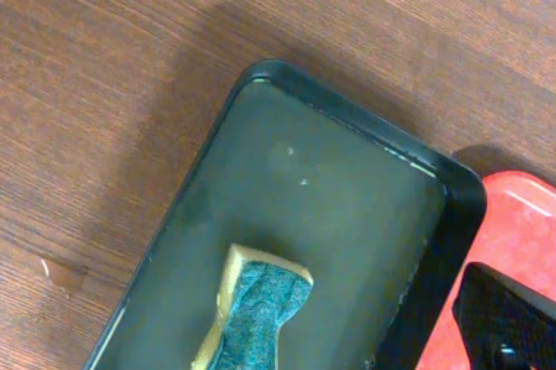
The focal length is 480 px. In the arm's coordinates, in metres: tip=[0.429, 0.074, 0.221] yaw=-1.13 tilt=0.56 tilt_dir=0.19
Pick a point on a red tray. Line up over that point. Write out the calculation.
Red tray: pixel (549, 242)
Where the gripper would land: (175, 204)
Offset right in the image: about 0.287 m
Offset up in the image: about -0.034 m
Image right, in the arm's axes = (cos(yaw), sin(yaw)) = (cos(-1.13), sin(-1.13)) = (0.427, -0.904)
Image up, in the arm's axes = (-sin(yaw), cos(yaw)) = (0.904, 0.427)
Move = offset right * image right + offset up * image up = 0.287 * (0.427, -0.904) + (-0.034) * (0.904, 0.427) = (0.092, -0.274) m
Goal = tip + move = (0.429, 0.074) + (0.092, -0.274) = (0.521, -0.200) m
Length of the move = sqrt(0.092^2 + (-0.274)^2) = 0.289 m
Lined up already (within 0.02 m)? 0.289 >= 0.02, so no
